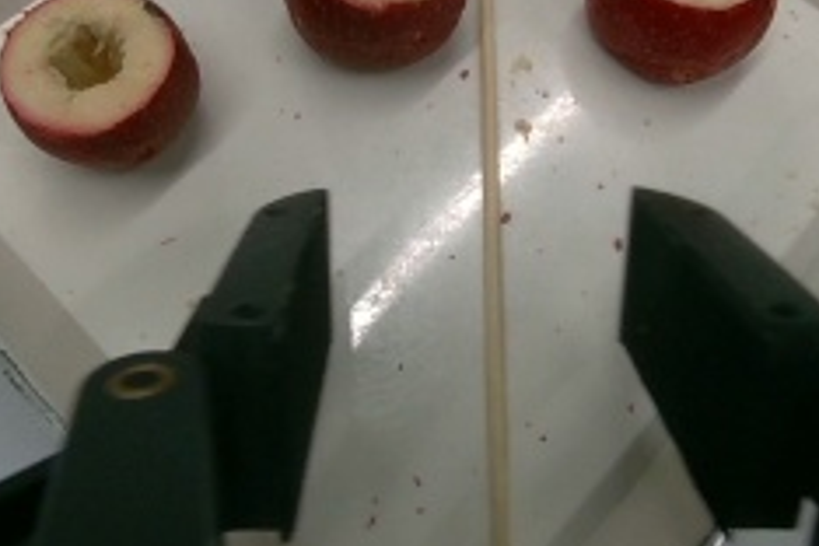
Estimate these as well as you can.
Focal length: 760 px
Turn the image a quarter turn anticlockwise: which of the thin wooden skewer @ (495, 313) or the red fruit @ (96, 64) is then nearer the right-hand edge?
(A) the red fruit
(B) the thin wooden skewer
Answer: B
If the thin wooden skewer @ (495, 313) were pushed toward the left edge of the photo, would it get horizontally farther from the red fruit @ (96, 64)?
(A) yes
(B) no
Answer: B
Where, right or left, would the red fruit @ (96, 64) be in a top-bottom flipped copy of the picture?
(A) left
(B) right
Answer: A
